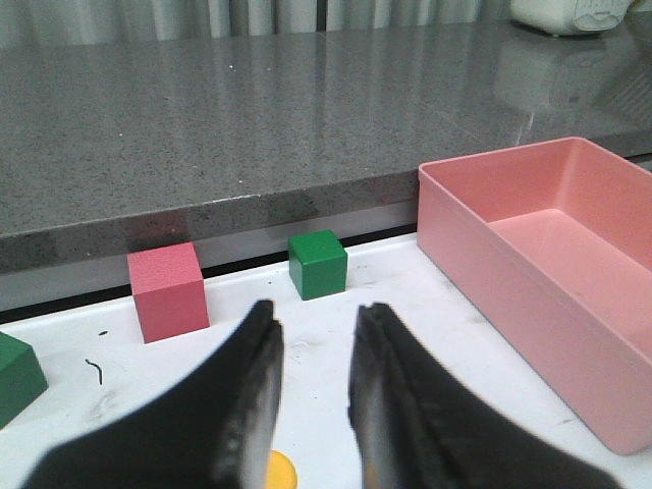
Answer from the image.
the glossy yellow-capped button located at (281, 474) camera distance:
29 cm.
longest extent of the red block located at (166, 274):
8 cm.
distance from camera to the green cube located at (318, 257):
50 cm.
